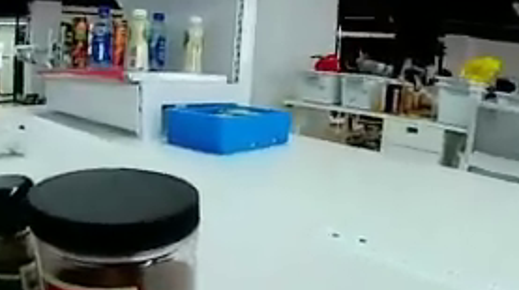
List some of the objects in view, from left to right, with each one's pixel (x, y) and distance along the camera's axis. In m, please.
1. blue plastic tray: [208, 128]; 0.866 m
2. white storage bin: [317, 87]; 2.730 m
3. white storage bin: [362, 92]; 2.477 m
4. white drawer cabinet: [400, 133]; 2.216 m
5. white storage bin: [458, 100]; 1.934 m
6. yellow plastic bag: [480, 70]; 1.880 m

